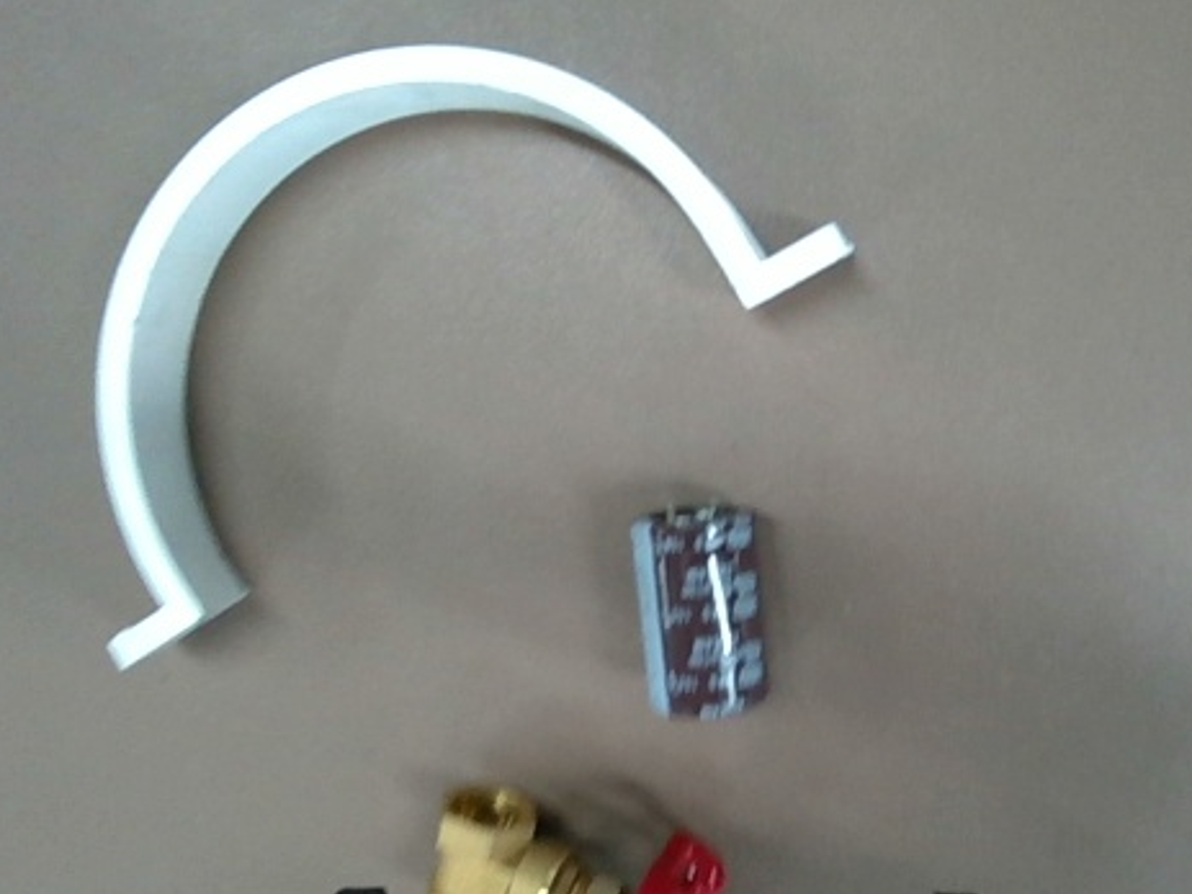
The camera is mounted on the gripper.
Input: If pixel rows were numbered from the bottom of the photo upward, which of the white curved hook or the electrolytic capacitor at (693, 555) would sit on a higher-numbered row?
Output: the white curved hook
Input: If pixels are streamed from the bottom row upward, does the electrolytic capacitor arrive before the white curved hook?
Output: yes
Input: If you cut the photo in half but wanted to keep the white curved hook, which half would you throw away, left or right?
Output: right
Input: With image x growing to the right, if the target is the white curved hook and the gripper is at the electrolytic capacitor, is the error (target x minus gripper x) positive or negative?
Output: negative
